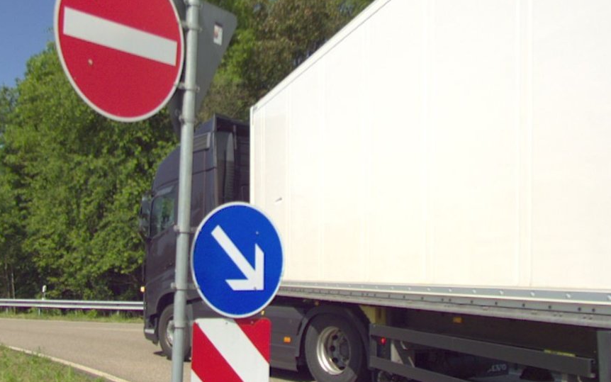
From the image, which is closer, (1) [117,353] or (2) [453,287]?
(2) [453,287]

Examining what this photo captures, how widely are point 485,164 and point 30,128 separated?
38712 mm

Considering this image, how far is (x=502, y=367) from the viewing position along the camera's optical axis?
821 centimetres

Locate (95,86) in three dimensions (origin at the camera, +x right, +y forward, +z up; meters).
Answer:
(-0.96, 3.21, 0.48)

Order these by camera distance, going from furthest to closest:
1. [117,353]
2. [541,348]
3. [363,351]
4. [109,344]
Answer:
1. [109,344]
2. [117,353]
3. [363,351]
4. [541,348]

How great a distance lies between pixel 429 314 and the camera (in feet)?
22.5

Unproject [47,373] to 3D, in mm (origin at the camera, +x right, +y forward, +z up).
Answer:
(-3341, 8663, -2301)

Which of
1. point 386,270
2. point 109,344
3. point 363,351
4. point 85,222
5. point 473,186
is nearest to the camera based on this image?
point 473,186

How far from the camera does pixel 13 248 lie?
38024mm

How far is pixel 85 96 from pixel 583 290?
128 inches

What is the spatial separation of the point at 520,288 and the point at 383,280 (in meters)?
2.15

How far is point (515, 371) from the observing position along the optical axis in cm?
840

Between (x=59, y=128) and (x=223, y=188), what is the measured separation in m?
26.1

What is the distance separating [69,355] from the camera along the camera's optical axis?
485 inches

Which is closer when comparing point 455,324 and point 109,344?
point 455,324

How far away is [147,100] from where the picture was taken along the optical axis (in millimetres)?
3527

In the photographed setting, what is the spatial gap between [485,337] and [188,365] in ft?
18.2

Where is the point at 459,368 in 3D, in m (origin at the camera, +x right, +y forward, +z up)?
(1.30, 6.37, -1.49)

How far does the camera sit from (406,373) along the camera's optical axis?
7.89 meters

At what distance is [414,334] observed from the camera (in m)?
7.80

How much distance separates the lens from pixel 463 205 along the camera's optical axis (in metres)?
5.90

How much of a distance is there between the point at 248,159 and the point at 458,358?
5.53 metres
